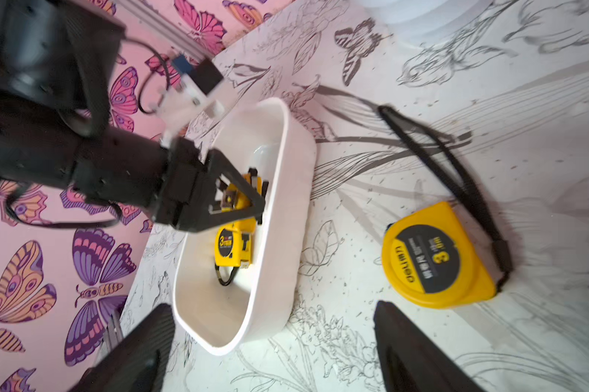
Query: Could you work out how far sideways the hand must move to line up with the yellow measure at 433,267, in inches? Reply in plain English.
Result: Measured sideways from the fingers, the position of the yellow measure at 433,267 is 4 inches to the right.
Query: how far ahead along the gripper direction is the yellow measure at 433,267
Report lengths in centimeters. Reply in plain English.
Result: The axial distance from the jaws to the yellow measure at 433,267 is 5 centimeters.
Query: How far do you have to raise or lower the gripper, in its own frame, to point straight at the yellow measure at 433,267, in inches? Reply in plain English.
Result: The up/down offset of the yellow measure at 433,267 from the tool axis, in the gripper's own frame, is 1 inch down.
